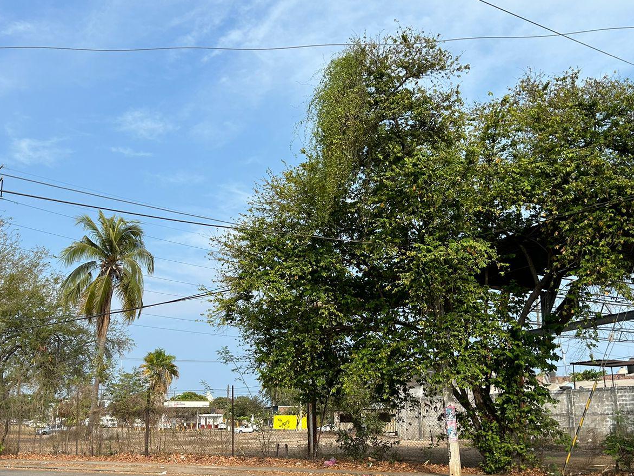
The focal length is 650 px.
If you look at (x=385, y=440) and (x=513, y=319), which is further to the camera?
(x=385, y=440)

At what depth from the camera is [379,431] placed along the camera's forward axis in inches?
747

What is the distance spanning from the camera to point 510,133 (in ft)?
52.6

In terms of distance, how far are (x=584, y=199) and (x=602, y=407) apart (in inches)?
729

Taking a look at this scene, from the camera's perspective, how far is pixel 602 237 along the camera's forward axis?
585 inches

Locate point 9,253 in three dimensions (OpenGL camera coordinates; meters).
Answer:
(-13.39, -0.69, -28.11)

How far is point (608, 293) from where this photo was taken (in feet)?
48.7

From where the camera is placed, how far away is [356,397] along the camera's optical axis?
18550mm

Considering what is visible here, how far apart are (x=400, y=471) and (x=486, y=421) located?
2.70 meters

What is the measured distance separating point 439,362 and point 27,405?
17814mm

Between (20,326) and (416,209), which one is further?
(20,326)

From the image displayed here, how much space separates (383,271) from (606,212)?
543 centimetres

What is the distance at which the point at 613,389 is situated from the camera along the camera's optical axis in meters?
28.9

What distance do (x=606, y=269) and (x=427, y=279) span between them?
12.5 ft

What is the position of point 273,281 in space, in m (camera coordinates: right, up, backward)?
(-1.14, -1.13, -17.16)

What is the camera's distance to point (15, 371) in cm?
2897

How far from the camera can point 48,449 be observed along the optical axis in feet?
82.3

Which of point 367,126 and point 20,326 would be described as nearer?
point 367,126

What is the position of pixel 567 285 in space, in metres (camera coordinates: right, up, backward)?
(6.24, -1.18, -16.41)

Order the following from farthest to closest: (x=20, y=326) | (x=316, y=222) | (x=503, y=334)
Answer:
(x=20, y=326) → (x=316, y=222) → (x=503, y=334)

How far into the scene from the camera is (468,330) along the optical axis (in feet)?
49.4

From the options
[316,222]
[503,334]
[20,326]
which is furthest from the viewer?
[20,326]

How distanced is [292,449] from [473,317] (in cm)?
1143
